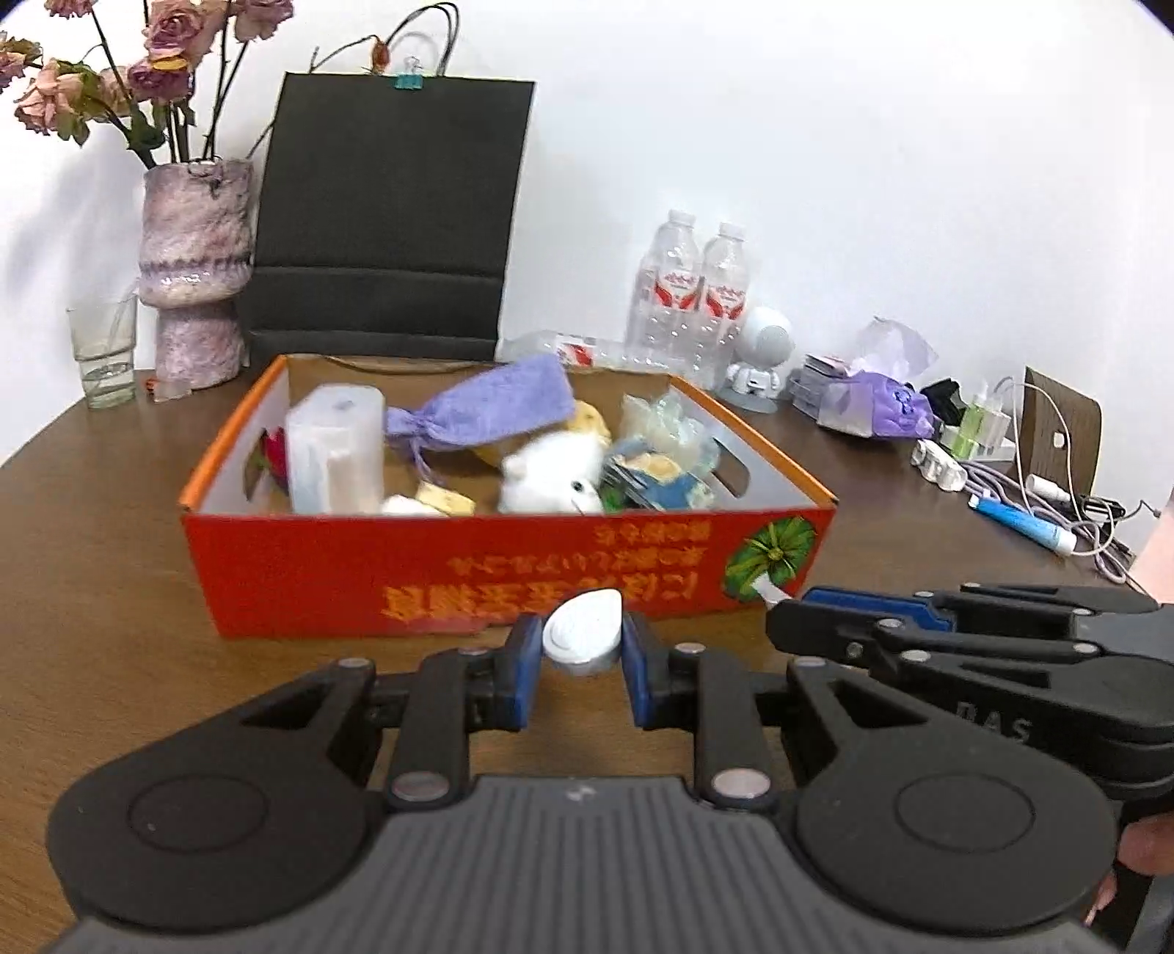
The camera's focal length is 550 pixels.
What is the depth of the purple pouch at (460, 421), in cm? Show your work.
Actual size ≈ 12.7 cm
Opposite edges: (400, 445), (568, 381)
Size in the image = √((568 − 400)² + (445 − 381)²) = 180 px
Depth = focal length × actual size / size in the image = 550 × 12.7 / 180 = 38.8 cm
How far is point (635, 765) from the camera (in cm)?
20.5
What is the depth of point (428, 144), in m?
0.425
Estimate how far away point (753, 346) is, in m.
0.662
